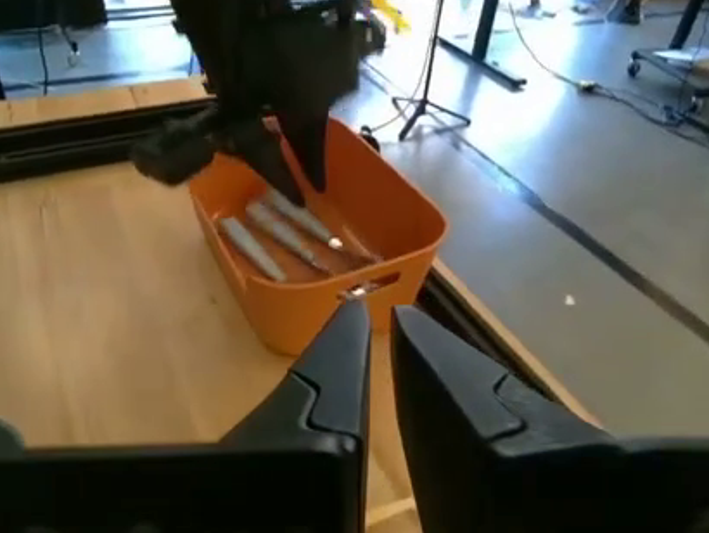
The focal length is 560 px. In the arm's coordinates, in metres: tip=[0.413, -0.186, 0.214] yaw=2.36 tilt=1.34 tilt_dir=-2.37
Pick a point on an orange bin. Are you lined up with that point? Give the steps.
Orange bin: pixel (376, 211)
Where the gripper would land if lowered straight down: below the image
Error right in the image ≈ 0.032 m
Error up in the image ≈ 0.302 m
Image right, in the arm's axes = (cos(yaw), sin(yaw)) = (cos(2.36), sin(2.36)) = (-0.710, 0.704)
Image up, in the arm's axes = (-sin(yaw), cos(yaw)) = (-0.704, -0.710)
Move = error right * image right + error up * image up = 0.032 * (-0.710, 0.704) + 0.302 * (-0.704, -0.710) = (-0.235, -0.192) m
Target = tip + move = (0.413, -0.186) + (-0.235, -0.192) = (0.178, -0.378) m
Length of the move = sqrt((-0.235)^2 + (-0.192)^2) = 0.303 m
Lined up (within 0.02 m)? 0.303 >= 0.02, so no
